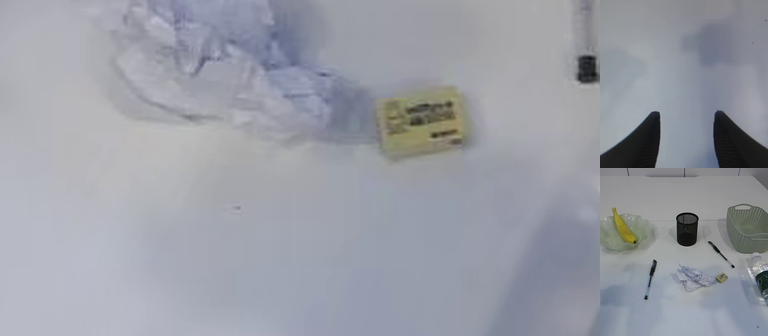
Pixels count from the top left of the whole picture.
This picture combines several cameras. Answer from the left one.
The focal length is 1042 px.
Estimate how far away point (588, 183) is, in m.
0.394
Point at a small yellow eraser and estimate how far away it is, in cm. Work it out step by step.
Position in the image: (424, 122)
Endpoints: (376, 132), (466, 114)
Size in pixels = sqrt((466 - 376)^2 + (132 - 114)^2) = 92 px
Physical size ≈ 3.4 cm
Depth = focal length * physical size / size in pixels = 1042 * 3.4 / 92 = 38.5 cm
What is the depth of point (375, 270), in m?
0.390
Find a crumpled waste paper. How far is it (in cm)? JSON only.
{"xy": [198, 31], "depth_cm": 36.3}
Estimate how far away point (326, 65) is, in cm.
41.7
